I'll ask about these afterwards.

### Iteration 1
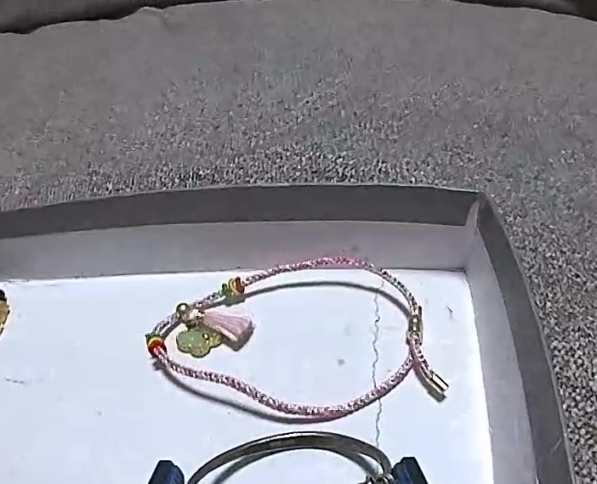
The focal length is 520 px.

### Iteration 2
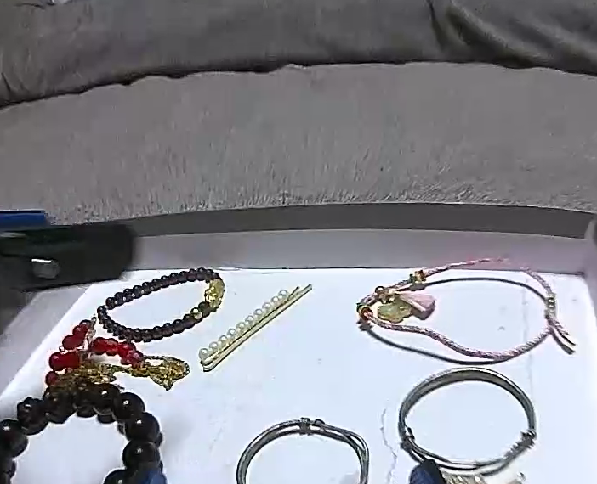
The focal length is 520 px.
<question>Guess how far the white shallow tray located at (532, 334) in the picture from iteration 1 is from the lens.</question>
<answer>About 0.123 m</answer>
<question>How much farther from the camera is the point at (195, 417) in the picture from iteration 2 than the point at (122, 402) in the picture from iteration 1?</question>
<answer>0.044 m</answer>
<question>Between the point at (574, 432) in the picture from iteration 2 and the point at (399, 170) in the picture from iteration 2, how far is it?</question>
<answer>About 0.239 m</answer>
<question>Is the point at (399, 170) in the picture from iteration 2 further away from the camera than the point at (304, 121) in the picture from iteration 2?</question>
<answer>No</answer>
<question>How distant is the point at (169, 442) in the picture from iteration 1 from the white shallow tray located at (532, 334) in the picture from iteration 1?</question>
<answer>About 0.106 m</answer>
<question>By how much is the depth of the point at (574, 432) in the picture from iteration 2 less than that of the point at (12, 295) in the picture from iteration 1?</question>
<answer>0.044 m</answer>
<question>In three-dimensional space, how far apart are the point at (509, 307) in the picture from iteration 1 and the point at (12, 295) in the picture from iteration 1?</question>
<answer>About 0.194 m</answer>
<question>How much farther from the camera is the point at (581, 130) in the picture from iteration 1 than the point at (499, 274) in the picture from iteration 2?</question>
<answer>0.040 m</answer>
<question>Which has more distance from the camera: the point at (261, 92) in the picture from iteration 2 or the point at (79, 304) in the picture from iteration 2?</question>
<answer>The point at (261, 92) in the picture from iteration 2</answer>
